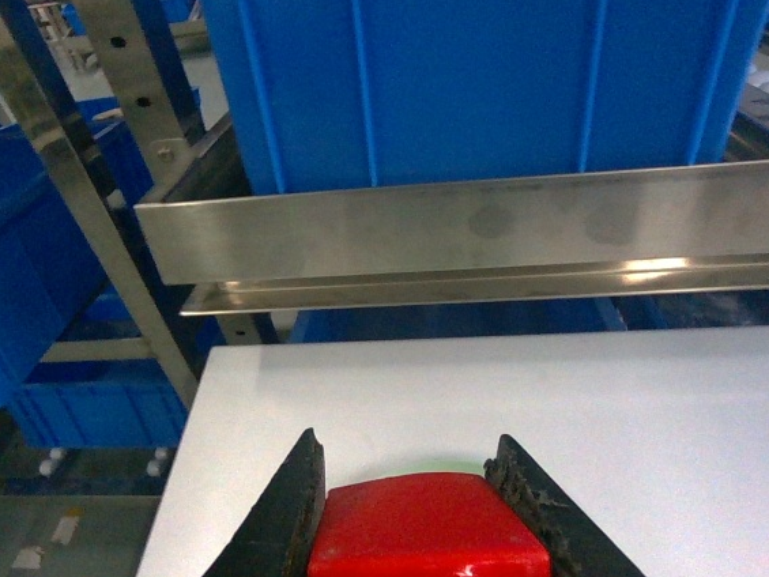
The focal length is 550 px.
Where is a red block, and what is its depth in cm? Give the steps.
Location: (423, 555)
Endpoints: (312, 557), (547, 557)
Size in pixels = 547 − 312 = 235 px
Actual size ≈ 3.2 cm
Distance = focal length × actual size ÷ size in pixels = 550 × 3.2 ÷ 235 = 7.5 cm
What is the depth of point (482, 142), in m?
0.340
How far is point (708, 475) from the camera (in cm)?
38.2
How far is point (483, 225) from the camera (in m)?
0.372
